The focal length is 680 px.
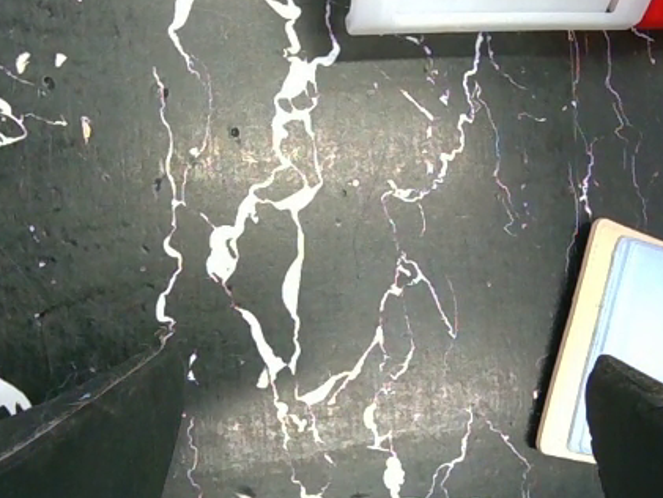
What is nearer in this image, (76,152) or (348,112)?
(76,152)

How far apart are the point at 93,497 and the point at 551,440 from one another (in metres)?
0.221

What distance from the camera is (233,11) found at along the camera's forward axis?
259mm

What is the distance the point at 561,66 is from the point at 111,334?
0.699 feet

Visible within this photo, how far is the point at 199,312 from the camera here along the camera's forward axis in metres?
0.253

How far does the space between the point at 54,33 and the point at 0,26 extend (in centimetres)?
1.6

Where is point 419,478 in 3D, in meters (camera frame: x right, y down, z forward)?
(0.036, 0.094, 0.272)

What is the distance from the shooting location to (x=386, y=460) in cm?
26.9

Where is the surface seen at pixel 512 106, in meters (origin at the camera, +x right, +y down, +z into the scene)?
(0.077, -0.060, 0.285)

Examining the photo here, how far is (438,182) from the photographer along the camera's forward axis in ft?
0.908

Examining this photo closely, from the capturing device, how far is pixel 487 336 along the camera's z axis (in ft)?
0.920

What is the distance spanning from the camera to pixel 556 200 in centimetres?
28.9

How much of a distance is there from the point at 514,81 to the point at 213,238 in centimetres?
14.1

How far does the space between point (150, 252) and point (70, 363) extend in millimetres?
47

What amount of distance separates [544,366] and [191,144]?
171 millimetres

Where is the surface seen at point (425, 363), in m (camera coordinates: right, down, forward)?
(0.039, 0.047, 0.274)

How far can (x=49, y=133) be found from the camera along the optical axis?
24.3 centimetres

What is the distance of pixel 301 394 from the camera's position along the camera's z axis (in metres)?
0.261

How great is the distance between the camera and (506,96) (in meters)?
0.285

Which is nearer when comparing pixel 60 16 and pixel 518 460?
pixel 60 16

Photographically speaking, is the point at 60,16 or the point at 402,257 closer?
the point at 60,16
